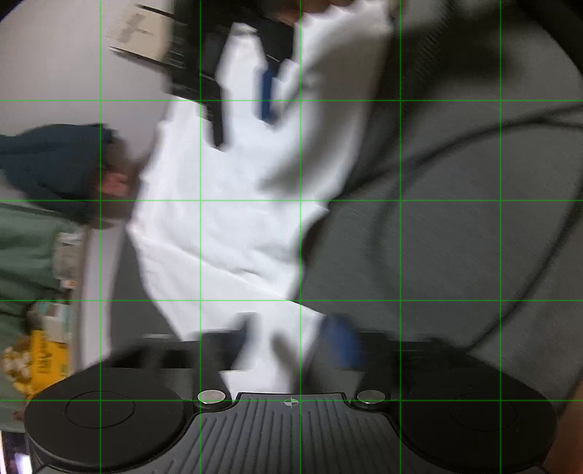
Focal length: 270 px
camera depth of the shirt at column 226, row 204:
25.3cm.
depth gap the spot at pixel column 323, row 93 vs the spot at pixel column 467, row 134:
7.4cm.
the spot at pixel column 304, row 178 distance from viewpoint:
18.0cm.
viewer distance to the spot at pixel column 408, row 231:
12.4cm.
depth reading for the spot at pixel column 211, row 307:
24.4cm.
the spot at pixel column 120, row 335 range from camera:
61.5cm.
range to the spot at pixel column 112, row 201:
140.9cm.
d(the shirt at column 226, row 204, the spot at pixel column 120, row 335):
59.5cm.
